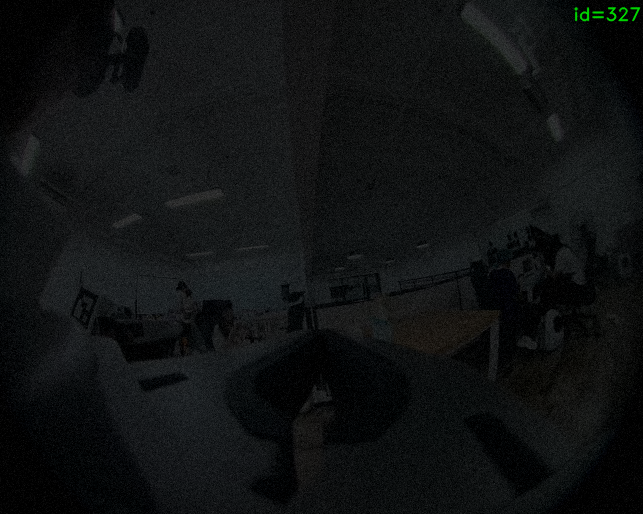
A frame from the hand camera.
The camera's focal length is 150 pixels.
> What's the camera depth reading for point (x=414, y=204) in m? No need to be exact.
around 4.4 m
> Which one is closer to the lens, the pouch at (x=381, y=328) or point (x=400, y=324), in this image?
the pouch at (x=381, y=328)
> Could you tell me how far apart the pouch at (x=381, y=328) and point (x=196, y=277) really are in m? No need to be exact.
around 7.0 m
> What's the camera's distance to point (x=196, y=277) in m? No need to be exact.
around 5.1 m
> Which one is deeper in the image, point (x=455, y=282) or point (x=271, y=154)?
point (x=271, y=154)
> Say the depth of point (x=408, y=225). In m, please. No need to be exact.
around 5.7 m
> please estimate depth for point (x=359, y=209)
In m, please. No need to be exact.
around 4.5 m
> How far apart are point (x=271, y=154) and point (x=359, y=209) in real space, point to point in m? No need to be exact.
around 3.0 m
